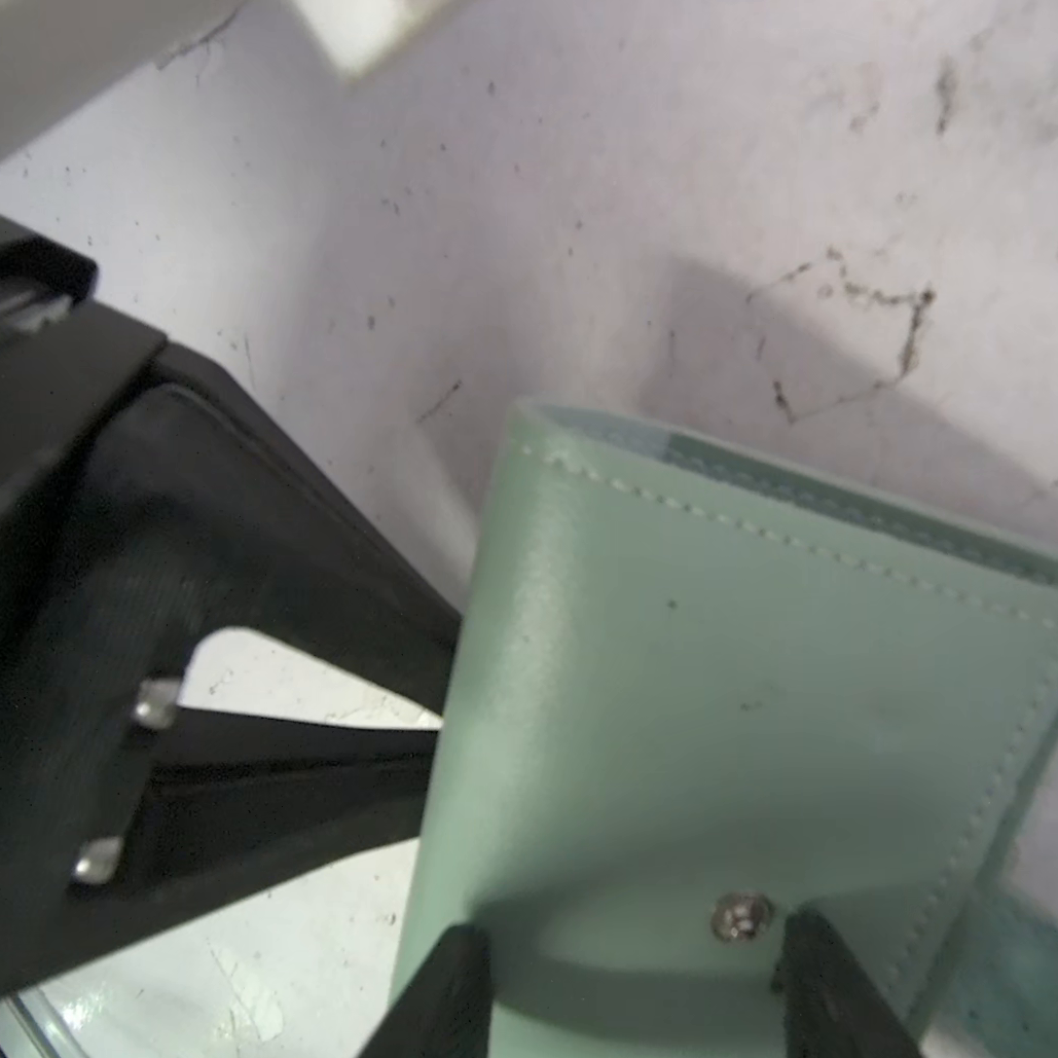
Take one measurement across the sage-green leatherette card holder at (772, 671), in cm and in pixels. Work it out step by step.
Actual size ≈ 7.2 cm
Opposite edges: (440, 739), (964, 909)
Size in the image = √((964 - 440)² + (909 - 739)²) = 551 px
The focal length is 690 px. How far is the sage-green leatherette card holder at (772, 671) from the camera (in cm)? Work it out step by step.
Depth = focal length · actual size / size in the image = 690 · 7.2 / 551 = 9.0 cm
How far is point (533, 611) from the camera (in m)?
0.085
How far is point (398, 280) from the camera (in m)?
0.131
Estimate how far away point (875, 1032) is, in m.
0.072
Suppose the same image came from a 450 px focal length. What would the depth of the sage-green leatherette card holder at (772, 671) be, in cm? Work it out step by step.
Depth = focal length · actual size / size in the image = 450 · 7.2 / 551 = 5.9 cm
